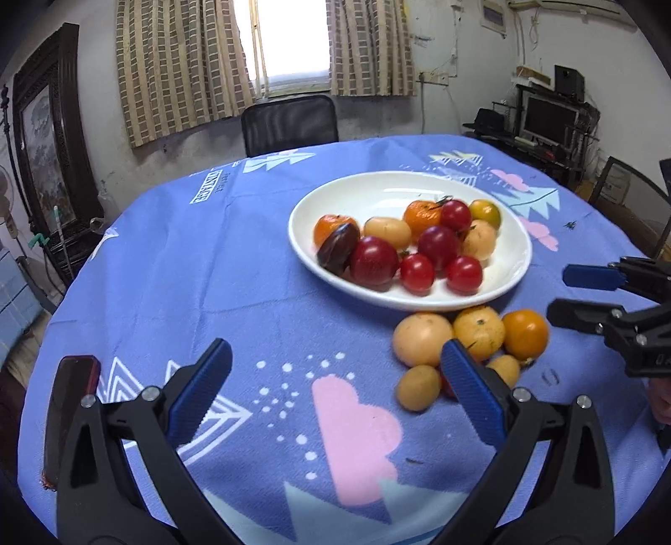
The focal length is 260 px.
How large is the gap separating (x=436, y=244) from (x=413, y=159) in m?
0.352

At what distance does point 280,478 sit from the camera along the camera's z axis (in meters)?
0.107

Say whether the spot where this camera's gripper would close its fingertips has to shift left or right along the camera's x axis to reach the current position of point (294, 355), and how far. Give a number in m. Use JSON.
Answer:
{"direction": "left", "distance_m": 0.029}

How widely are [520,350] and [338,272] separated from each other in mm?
149

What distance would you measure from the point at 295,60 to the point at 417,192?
3.908ft

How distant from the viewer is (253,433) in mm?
131

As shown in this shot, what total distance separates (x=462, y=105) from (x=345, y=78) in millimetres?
819

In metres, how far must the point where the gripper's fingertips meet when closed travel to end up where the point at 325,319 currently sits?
0.072

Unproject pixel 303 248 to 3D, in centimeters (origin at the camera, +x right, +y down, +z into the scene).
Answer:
(-2.8, -1.6, 22.8)

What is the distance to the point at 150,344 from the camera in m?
0.179

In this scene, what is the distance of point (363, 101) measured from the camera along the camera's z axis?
3.961ft

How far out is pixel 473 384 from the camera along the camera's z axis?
0.251ft

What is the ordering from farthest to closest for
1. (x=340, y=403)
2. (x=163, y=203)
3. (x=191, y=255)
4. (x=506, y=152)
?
(x=506, y=152) → (x=163, y=203) → (x=191, y=255) → (x=340, y=403)

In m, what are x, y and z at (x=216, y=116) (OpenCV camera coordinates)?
(-0.551, -0.693, 0.955)

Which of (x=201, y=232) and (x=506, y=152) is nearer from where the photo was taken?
(x=201, y=232)

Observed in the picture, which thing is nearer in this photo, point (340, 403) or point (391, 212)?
point (340, 403)

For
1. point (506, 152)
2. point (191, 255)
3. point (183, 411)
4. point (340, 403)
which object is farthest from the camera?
point (506, 152)

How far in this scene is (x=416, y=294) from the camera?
202 millimetres

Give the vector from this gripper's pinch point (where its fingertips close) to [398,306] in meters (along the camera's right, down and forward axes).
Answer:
(0.042, -0.008, 0.035)

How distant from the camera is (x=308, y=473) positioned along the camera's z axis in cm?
11.1

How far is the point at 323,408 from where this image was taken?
0.476 ft

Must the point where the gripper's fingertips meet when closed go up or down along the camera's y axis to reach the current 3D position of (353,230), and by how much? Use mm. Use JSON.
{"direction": "up", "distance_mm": 63}

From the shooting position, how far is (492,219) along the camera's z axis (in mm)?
238

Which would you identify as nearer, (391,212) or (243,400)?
(243,400)

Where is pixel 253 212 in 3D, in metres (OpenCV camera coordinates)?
(-0.116, -0.077, 0.351)

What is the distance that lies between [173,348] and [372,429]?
16.8 cm

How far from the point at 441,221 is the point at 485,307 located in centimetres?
9.1
